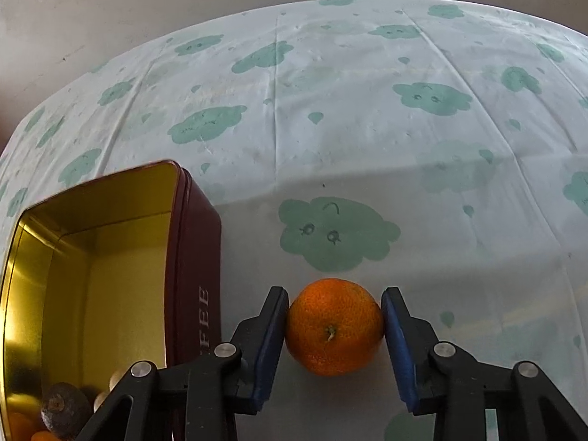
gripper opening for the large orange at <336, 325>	36 millimetres.
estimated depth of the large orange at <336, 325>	95 millimetres.
